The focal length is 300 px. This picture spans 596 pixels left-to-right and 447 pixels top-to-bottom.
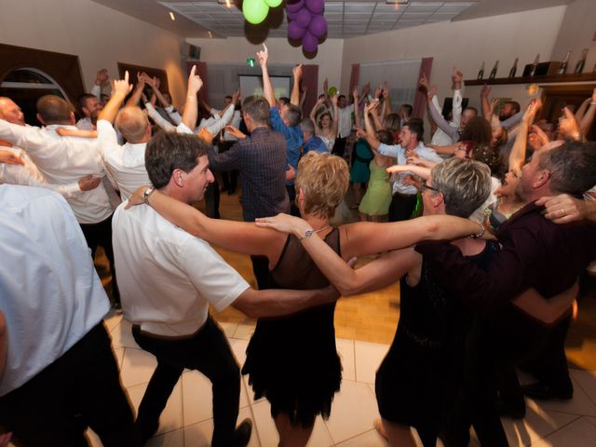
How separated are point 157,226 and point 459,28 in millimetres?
6999

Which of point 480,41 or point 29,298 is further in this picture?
point 480,41

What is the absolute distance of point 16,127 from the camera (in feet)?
6.73

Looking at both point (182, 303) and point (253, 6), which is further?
point (253, 6)

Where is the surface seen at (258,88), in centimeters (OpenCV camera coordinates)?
(-123, -418, 922)

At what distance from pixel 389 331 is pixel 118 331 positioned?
2.25 meters

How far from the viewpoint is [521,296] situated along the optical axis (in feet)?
3.89

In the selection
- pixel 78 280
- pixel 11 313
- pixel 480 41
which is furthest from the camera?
pixel 480 41

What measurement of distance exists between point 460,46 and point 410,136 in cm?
440

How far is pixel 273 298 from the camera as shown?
1.08 metres

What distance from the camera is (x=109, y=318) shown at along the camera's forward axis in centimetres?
256

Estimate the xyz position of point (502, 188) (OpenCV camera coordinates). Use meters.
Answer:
(1.33, -0.23, 1.93)

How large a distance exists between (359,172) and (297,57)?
212 inches

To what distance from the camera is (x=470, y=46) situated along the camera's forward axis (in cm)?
561

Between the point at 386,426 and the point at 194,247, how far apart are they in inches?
48.5

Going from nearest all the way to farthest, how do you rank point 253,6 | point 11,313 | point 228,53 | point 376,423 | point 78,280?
point 11,313 < point 78,280 < point 376,423 < point 253,6 < point 228,53

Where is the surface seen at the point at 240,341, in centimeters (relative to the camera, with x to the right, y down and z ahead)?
(-46, 94, 237)

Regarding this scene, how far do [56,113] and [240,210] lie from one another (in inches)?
118

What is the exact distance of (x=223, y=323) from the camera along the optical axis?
2.54m

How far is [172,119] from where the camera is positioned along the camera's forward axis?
4621 mm

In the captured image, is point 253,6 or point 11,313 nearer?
point 11,313

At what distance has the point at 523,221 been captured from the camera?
118 cm

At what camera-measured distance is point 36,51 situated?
4.16 m
